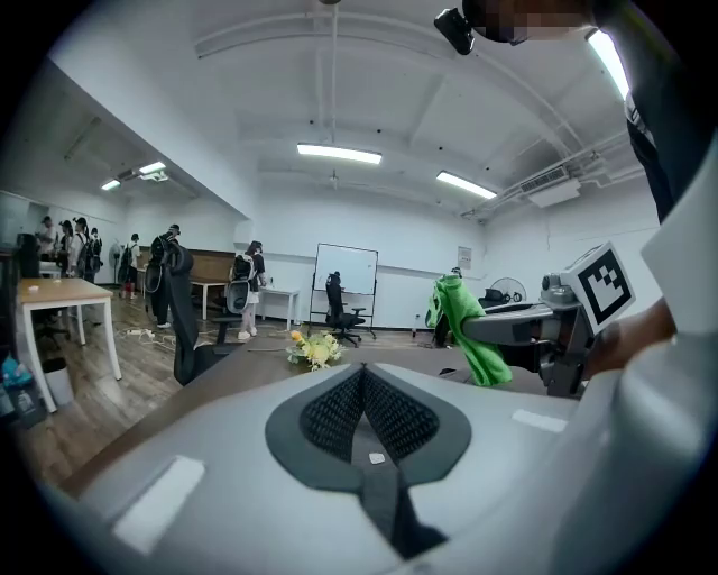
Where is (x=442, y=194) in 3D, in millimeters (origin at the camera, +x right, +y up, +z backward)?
(1812, 1953, -3329)

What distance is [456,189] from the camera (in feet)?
10.185

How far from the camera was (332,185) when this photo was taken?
3338 mm

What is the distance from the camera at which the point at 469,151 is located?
2.130 meters

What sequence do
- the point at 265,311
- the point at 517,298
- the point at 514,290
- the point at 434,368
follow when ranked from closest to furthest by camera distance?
the point at 434,368 < the point at 517,298 < the point at 514,290 < the point at 265,311

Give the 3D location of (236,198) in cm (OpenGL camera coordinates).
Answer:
(-216.8, 145.2, -235.5)

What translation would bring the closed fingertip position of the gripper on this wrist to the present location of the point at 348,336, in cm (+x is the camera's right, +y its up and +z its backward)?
(-23.4, -88.1, -271.0)

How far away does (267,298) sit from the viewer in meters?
3.412

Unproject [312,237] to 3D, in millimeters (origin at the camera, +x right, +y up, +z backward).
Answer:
(-1021, 929, -3384)

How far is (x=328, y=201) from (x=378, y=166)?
1265 mm

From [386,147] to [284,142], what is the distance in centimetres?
166.6

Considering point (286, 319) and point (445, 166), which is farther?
point (286, 319)

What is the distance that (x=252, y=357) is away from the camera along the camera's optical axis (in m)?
0.491

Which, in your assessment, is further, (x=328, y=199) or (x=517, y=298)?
(x=328, y=199)

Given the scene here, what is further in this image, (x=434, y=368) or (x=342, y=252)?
(x=342, y=252)

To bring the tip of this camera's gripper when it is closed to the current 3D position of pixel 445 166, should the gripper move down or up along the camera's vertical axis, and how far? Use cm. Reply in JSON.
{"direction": "up", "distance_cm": 207.7}

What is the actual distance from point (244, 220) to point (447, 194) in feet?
14.582

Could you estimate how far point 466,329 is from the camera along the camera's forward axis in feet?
0.571

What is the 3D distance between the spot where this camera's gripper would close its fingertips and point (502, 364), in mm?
142

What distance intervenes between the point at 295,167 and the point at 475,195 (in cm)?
393.0

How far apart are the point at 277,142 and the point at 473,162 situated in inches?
133.82

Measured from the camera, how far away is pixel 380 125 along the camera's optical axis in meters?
1.971

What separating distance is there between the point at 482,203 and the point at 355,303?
3562mm

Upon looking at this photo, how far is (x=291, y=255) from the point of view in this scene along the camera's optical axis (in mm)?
3394

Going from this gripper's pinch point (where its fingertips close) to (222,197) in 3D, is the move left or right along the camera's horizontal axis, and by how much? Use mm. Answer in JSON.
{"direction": "left", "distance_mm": 2151}

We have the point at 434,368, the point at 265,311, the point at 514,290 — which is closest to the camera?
the point at 434,368

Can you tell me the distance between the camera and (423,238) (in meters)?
3.701
